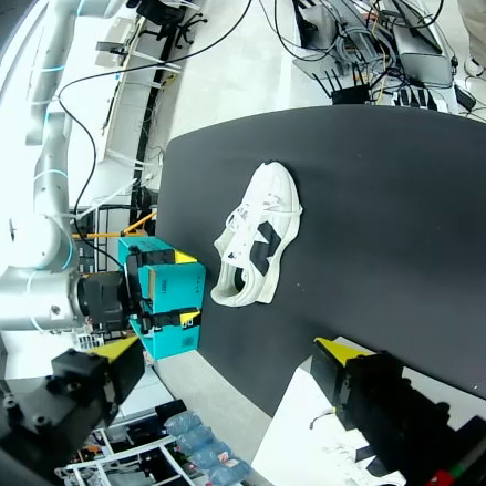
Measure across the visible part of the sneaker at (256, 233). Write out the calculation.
Physical span ~ 27.6 cm
Edges: (229, 305), (283, 167)
Span in pixels = sqrt((283 - 229)**2 + (305 - 167)**2) = 148 px
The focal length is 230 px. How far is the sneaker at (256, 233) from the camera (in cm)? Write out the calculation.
Distance = focal length * physical span / span in pixels = 230 * 27.6 / 148 = 42.9 cm
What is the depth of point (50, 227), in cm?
31.0
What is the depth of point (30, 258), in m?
0.28
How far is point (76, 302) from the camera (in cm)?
29.0
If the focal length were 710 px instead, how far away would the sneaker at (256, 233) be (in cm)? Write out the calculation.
Distance = focal length * physical span / span in pixels = 710 * 27.6 / 148 = 132.4 cm
